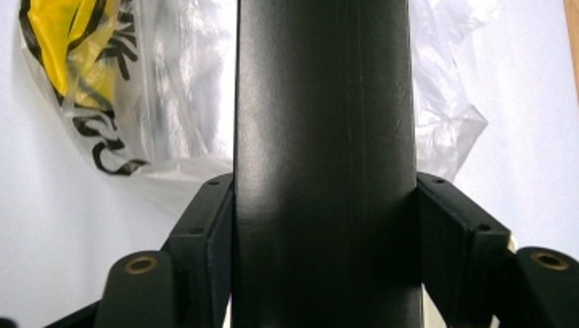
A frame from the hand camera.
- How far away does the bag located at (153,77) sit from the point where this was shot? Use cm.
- It's roughly 22.7 centimeters from the lens.
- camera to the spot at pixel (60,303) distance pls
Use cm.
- It's 21.0 centimeters away.
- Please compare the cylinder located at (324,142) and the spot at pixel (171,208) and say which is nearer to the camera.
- the cylinder located at (324,142)
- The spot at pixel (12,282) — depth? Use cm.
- Roughly 20.5 centimeters from the viewpoint.
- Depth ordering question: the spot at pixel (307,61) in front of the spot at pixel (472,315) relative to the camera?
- No
